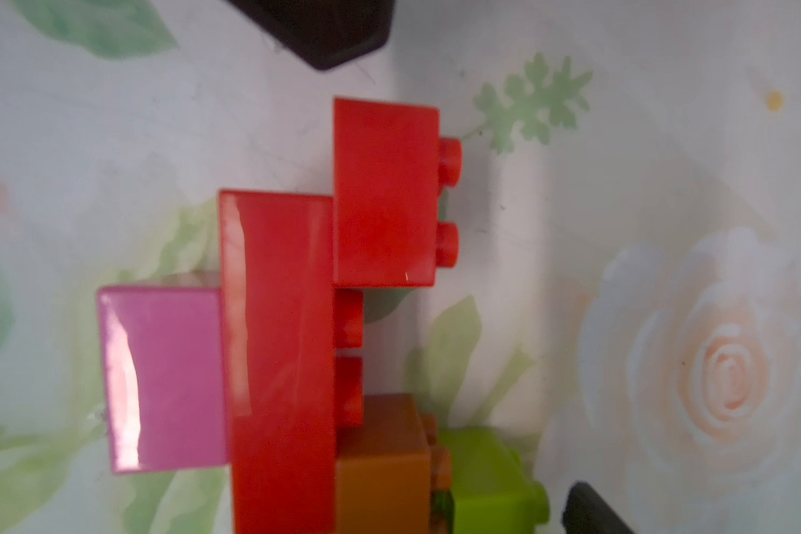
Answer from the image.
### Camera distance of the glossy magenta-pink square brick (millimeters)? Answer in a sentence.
The depth is 67 mm.

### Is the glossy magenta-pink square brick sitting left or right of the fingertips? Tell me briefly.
Left, no doubt.

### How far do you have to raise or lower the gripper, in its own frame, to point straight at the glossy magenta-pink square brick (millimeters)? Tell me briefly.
Around 42 mm up, I think.

